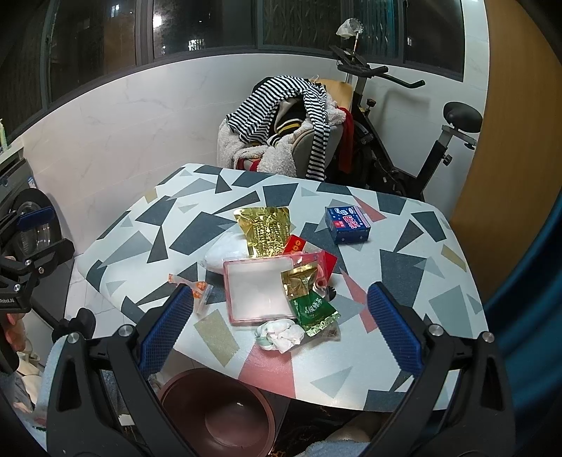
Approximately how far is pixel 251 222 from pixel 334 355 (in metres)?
0.260

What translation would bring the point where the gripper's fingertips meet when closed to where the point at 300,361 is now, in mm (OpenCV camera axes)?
(27, 162, 140)

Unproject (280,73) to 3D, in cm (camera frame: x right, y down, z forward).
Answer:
(-0.5, -96.5, 112.8)

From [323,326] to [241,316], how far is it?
126 millimetres

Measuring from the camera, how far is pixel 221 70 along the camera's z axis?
97.3 cm

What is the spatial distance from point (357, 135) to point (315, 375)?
120.7 centimetres

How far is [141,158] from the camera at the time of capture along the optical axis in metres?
1.036

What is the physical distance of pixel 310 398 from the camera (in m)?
0.226

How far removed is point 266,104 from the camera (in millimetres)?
904

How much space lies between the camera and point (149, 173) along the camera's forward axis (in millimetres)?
1113

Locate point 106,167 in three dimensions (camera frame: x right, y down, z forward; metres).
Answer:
(-1.026, -0.341, 0.932)

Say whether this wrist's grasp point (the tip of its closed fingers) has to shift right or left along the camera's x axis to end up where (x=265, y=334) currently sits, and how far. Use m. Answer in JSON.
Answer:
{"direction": "left", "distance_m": 0.024}

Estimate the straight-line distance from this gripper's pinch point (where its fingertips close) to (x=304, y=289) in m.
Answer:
0.173

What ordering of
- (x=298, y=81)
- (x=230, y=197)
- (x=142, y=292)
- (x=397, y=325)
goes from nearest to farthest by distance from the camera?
1. (x=397, y=325)
2. (x=142, y=292)
3. (x=230, y=197)
4. (x=298, y=81)

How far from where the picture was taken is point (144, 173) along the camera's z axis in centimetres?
109.6

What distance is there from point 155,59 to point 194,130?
1.858ft

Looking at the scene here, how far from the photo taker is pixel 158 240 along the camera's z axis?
472mm

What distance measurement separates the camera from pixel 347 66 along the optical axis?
0.826 meters

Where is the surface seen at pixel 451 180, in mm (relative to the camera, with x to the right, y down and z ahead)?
(965, -257, 927)

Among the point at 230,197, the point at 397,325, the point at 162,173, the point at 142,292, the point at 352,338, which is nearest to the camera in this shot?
the point at 397,325

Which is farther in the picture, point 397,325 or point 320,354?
point 320,354

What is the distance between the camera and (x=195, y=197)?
623 mm

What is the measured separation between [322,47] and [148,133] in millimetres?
1476

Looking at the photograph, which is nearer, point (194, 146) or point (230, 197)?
point (230, 197)

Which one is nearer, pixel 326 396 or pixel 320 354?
pixel 326 396

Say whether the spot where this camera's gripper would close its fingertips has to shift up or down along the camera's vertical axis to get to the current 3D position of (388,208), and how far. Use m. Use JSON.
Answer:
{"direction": "up", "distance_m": 0.084}

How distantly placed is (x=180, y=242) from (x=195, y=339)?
245mm
